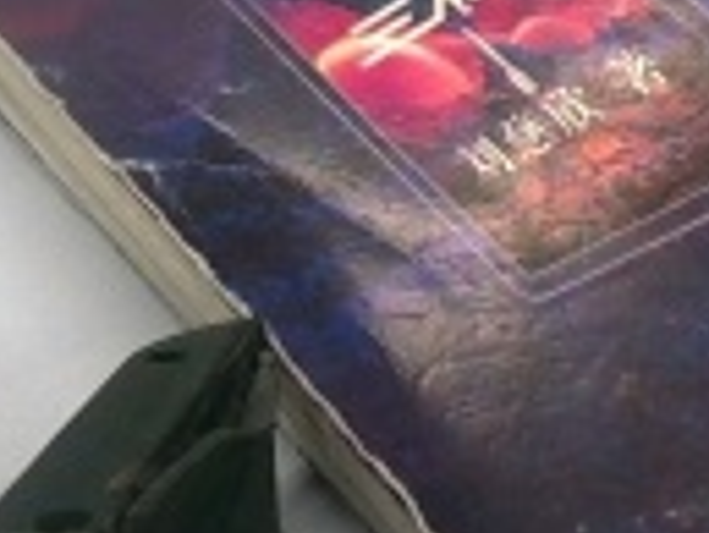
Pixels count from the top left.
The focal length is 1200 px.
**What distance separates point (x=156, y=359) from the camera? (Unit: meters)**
0.089 m

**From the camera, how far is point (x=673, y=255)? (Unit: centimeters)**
11.4 cm

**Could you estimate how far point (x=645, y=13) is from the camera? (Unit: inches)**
5.2 in

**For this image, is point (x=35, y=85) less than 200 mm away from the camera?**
yes

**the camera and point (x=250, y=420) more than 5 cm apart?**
yes

